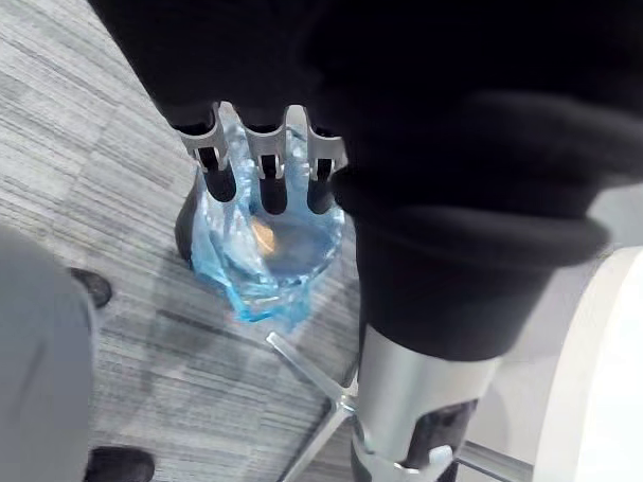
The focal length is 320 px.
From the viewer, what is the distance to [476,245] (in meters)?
0.054

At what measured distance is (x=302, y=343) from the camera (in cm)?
70.5

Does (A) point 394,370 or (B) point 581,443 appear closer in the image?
(A) point 394,370

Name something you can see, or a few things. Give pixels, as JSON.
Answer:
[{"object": "blue bag", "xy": [264, 290]}]

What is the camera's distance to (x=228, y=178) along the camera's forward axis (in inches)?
6.79

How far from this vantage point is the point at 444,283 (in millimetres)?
59

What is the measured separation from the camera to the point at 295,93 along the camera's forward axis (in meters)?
0.076

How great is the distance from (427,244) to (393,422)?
0.051m

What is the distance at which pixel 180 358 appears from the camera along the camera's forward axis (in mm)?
581

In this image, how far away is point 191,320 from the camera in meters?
0.594

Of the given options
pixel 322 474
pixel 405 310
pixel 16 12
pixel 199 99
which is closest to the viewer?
pixel 405 310

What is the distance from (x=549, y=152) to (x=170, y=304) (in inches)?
24.52

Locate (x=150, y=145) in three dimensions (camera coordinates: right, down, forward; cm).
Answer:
(-29.5, -16.4, 57.3)

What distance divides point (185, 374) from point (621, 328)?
61.6 centimetres

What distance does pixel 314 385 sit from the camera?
2.347 feet

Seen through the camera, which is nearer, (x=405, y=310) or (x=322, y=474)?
(x=405, y=310)

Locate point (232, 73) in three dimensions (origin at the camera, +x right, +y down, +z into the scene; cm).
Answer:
(-2.0, -3.7, 7.4)

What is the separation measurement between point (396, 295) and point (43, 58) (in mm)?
688
